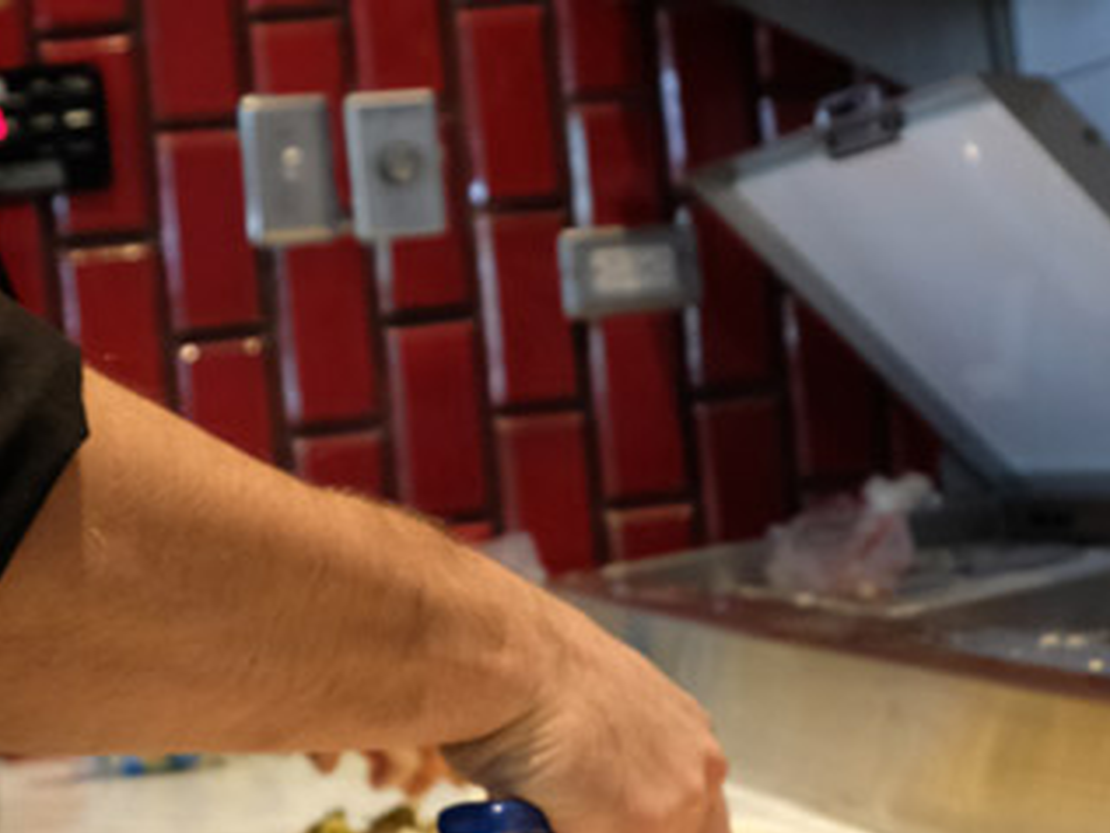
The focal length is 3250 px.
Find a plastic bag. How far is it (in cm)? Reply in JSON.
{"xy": [849, 544], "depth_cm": 211.1}
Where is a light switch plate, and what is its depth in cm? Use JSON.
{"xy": [393, 166], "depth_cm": 236.7}
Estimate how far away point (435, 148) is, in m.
2.383
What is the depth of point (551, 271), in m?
2.427
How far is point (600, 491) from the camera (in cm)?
245.3
